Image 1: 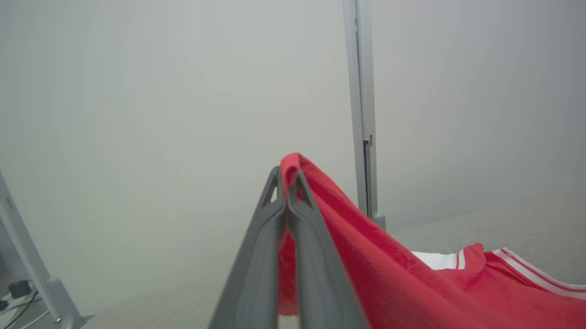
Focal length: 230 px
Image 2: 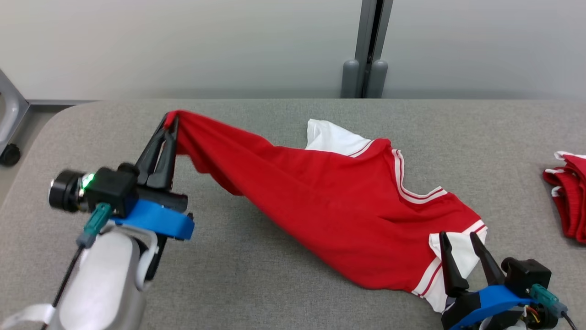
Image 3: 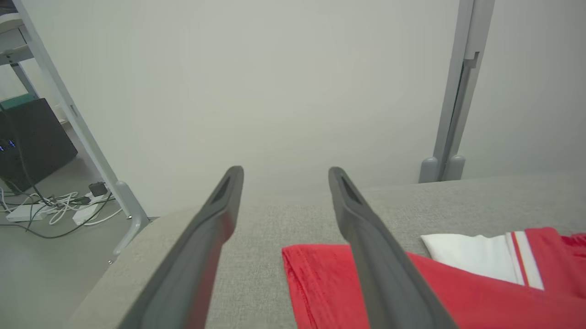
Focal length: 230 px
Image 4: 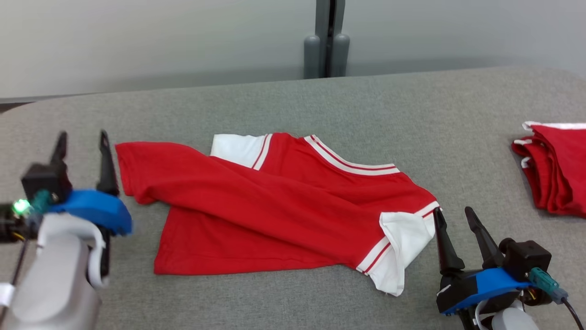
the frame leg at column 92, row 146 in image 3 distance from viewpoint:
0.677 m
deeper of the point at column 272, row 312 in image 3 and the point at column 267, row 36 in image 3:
the point at column 267, row 36 in image 3
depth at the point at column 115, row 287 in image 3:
0.265 m
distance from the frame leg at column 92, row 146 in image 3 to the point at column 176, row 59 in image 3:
0.425 m
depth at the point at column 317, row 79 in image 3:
0.532 m
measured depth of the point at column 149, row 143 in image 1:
0.590 m
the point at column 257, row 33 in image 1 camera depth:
0.564 m
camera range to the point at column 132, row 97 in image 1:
0.559 m
